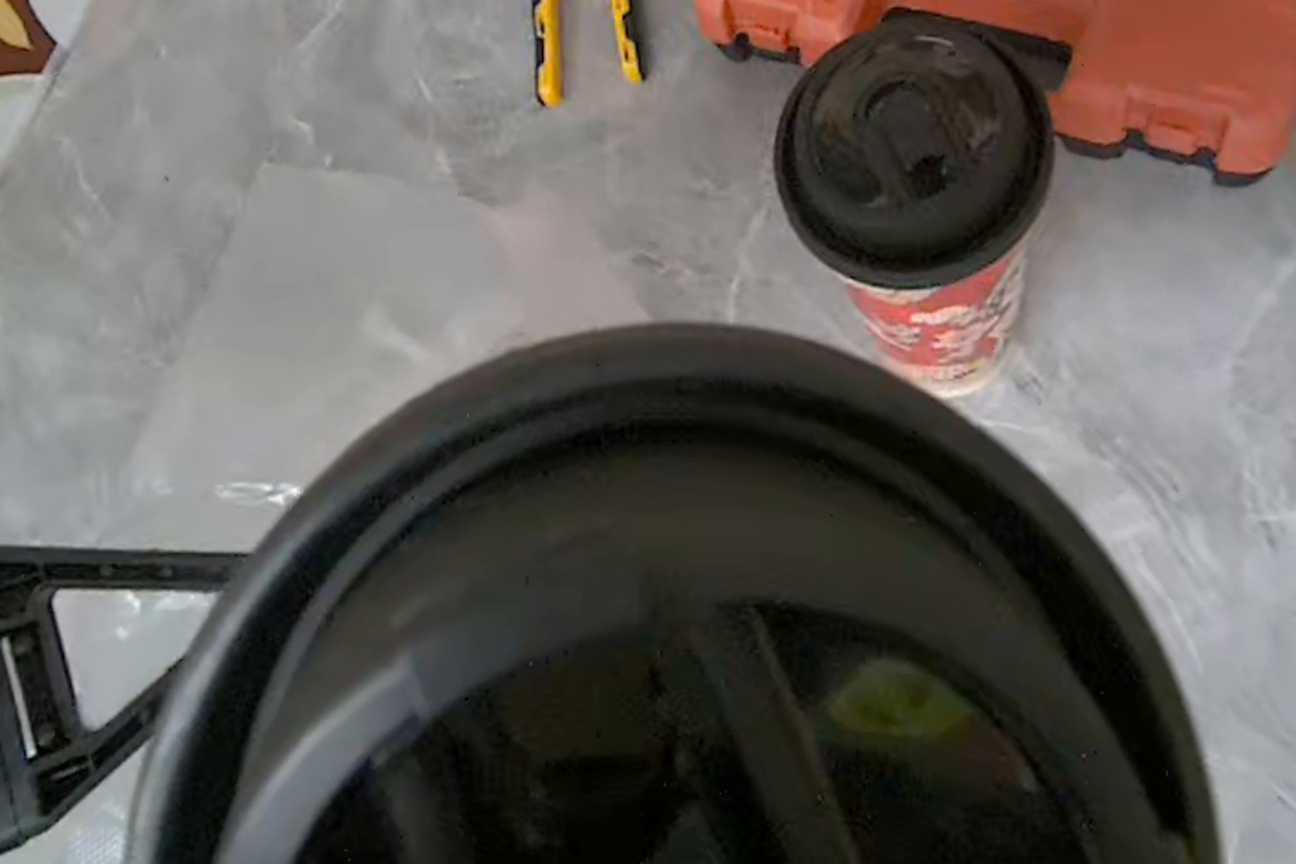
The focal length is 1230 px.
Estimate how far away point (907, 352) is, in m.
0.479
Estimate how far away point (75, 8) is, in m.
0.849
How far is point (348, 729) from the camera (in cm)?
7.9
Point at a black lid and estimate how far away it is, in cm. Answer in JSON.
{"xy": [916, 136], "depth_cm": 38.8}
